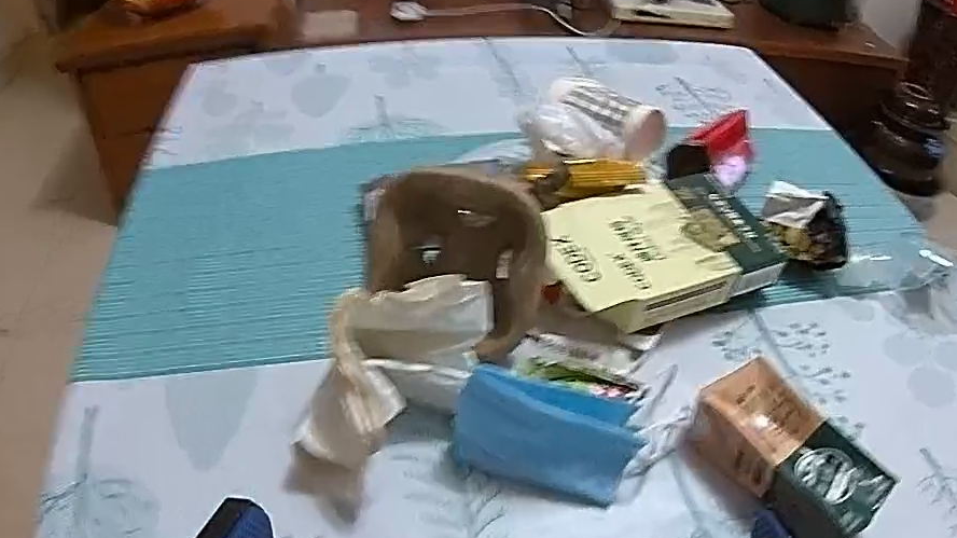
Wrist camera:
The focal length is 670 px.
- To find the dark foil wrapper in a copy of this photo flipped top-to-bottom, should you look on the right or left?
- Right.
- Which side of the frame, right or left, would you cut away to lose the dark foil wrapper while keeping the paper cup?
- Right.
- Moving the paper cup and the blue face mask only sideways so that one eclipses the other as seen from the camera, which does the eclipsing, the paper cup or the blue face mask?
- The blue face mask.
